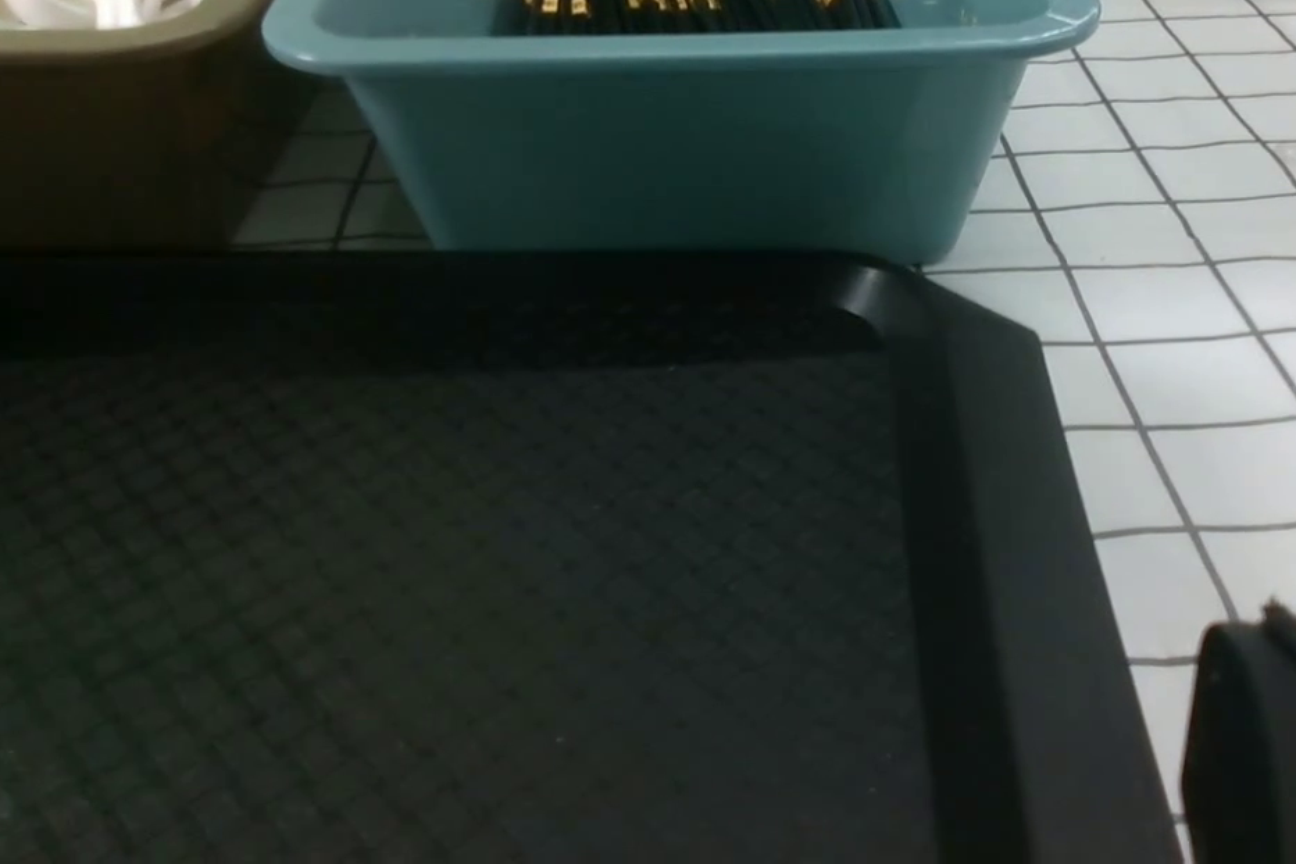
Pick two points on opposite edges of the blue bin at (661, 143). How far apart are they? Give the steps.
Physical span ≈ 19.7 cm
Edge pixels: (286, 65), (1025, 65)
Span in pixels = 1025 - 286 = 739 px
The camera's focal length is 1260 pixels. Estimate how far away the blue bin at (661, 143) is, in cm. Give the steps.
Depth = focal length · physical span / span in pixels = 1260 · 19.7 / 739 = 33.6 cm
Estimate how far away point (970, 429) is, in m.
0.31
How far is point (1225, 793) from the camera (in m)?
0.09
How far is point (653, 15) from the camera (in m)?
0.55
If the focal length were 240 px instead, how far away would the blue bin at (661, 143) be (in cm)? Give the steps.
Depth = focal length · physical span / span in pixels = 240 · 19.7 / 739 = 6.4 cm
